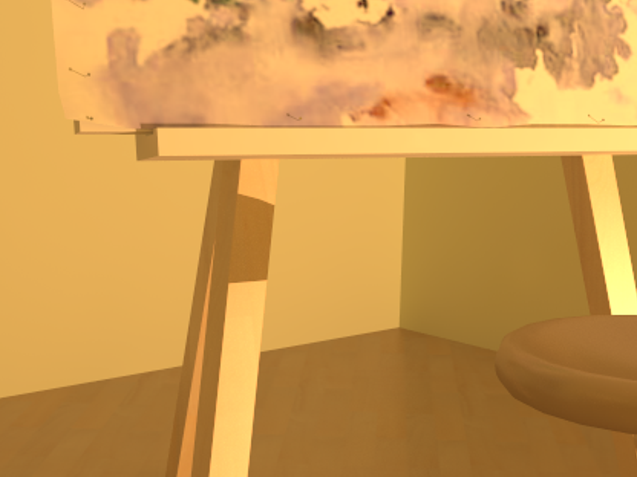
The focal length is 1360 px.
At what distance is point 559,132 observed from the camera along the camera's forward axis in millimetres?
1719

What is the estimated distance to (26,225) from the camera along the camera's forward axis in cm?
315

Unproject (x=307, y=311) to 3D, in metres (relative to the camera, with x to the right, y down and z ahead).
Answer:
(-0.03, 0.20, 3.75)

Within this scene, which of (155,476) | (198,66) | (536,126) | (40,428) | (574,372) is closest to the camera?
(574,372)

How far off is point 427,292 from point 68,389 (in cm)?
114

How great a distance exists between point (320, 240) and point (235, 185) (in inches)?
84.8

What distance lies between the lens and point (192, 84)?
59.7 inches

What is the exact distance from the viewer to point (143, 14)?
4.91 feet

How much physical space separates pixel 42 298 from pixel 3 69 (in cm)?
53

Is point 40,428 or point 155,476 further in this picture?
point 40,428

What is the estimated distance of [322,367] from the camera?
11.5 ft

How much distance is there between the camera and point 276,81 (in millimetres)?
1562

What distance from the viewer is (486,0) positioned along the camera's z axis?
1.70 m

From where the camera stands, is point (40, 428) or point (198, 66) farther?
point (40, 428)

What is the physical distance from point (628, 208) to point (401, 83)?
1.86m

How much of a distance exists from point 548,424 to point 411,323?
996 mm

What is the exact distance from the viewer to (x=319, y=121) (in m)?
1.57

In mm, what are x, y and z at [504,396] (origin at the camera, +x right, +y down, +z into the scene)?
(449, 383, 3246)

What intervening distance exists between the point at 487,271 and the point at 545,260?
21 cm

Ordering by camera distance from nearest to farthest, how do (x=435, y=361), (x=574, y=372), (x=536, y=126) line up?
(x=574, y=372) < (x=536, y=126) < (x=435, y=361)

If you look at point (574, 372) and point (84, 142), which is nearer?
point (574, 372)

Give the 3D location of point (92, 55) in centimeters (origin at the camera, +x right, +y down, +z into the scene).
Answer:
(-24, -19, 147)

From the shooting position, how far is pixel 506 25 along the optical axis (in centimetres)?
171
